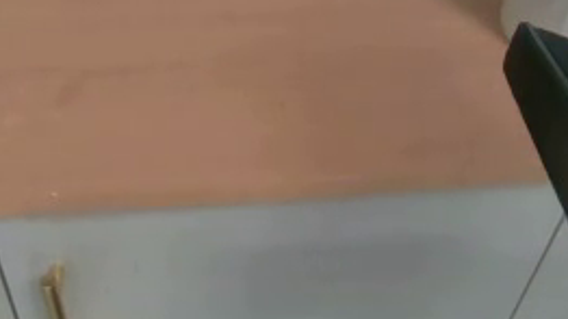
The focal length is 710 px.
- measured depth of the spot at [126, 300]: 20.1 in
- nearest pick (the spot at [406, 50], the spot at [126, 139]): The spot at [126, 139]
- the spot at [300, 116] vs the spot at [57, 196] farther: The spot at [300, 116]
- the spot at [79, 27] distance from viewpoint: 20.6 in
- the spot at [98, 185] depth estimate: 16.4 in
- d(the spot at [98, 185], the spot at [126, 300]): 5.0 in
